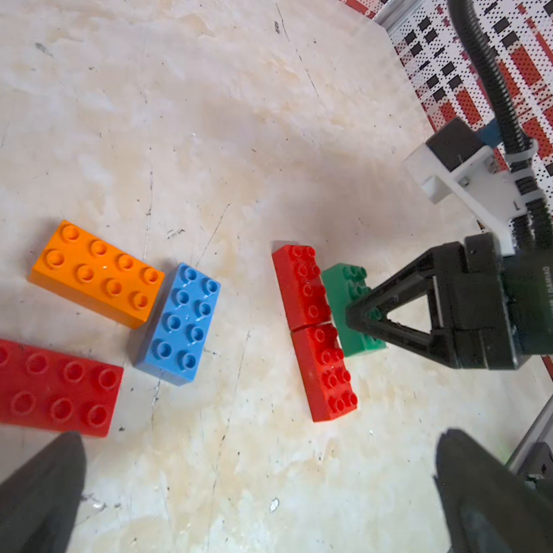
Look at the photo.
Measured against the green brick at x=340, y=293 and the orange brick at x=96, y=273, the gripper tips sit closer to the orange brick.
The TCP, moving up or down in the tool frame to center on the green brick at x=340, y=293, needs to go 7.2 cm down.
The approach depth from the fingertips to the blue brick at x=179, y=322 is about 10.8 cm.
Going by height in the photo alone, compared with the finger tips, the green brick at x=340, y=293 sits higher.
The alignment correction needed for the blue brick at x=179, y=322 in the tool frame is 4.6 cm left and 4.6 cm down.
